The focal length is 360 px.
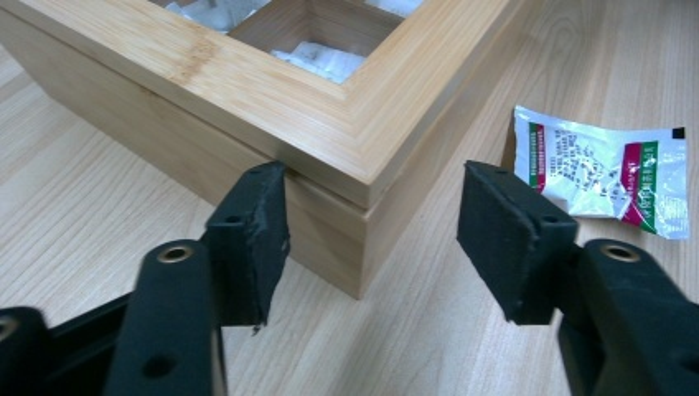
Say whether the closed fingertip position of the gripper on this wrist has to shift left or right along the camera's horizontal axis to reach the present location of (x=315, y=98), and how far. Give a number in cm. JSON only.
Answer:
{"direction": "left", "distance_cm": 1.9}

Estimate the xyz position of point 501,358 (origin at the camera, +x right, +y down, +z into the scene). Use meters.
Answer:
(0.062, 0.065, 0.145)

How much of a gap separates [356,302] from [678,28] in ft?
1.040

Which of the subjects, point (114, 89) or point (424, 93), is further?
point (114, 89)

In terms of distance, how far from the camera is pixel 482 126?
0.211 meters

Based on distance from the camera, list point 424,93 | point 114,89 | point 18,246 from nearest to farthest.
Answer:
point 424,93 < point 114,89 < point 18,246

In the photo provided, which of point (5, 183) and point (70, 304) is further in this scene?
point (5, 183)

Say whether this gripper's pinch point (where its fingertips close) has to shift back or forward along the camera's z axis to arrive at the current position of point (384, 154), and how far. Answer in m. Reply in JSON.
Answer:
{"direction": "back", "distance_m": 0.023}

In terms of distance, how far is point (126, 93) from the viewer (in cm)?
13.4

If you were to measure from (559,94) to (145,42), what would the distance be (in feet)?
0.756

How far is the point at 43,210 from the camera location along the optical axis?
0.178m

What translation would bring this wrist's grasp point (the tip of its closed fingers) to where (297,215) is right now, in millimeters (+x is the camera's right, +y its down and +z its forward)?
(-27, 4, 5)

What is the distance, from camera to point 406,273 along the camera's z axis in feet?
0.536

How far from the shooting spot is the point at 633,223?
16.6cm

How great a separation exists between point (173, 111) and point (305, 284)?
0.088 m

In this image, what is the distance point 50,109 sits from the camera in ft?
0.705

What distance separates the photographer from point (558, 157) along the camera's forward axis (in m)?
0.184

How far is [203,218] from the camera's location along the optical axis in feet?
0.578

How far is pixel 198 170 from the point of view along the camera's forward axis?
0.504ft

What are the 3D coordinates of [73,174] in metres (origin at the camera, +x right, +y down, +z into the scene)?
(-0.148, -0.013, 0.190)

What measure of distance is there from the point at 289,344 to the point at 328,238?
0.060 meters

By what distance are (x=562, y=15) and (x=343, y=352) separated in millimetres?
293

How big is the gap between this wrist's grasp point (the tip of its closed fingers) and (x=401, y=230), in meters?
0.058

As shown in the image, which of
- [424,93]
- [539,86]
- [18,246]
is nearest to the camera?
[424,93]

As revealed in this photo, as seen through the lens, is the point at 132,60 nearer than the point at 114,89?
Yes

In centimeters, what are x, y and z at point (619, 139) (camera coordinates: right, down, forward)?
(15.1, -3.3, 19.8)

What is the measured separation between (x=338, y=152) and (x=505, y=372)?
0.117 m
